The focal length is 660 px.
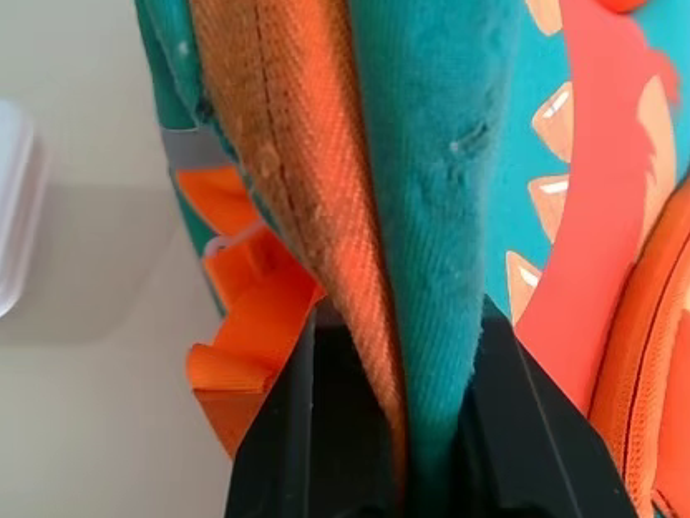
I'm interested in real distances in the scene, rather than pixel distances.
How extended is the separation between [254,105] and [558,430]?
0.140 ft

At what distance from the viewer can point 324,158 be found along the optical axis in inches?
2.40

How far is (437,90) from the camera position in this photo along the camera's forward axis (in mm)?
60

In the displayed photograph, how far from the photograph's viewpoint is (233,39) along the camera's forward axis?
6.4 cm

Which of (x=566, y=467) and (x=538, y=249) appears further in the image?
(x=538, y=249)

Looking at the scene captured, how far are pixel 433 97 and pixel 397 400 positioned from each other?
2.9cm

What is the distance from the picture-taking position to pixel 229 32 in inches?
2.52

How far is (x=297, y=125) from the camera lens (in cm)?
6.1

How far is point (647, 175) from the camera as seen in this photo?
0.165 meters

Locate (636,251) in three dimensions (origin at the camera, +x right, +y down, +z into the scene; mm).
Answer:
(71, -2, 158)

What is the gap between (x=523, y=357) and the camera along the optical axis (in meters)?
0.069

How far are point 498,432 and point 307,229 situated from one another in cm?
2.6

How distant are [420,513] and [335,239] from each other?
0.030m

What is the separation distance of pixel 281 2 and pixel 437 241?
27 millimetres

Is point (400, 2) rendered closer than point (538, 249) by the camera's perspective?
Yes

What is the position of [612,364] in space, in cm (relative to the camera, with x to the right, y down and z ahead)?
(5.8, 2.3, 14.1)

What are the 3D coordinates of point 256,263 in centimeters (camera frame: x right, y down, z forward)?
(-1.6, 0.1, 12.1)

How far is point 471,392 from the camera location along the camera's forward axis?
64 mm

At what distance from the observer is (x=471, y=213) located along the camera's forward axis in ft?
0.203
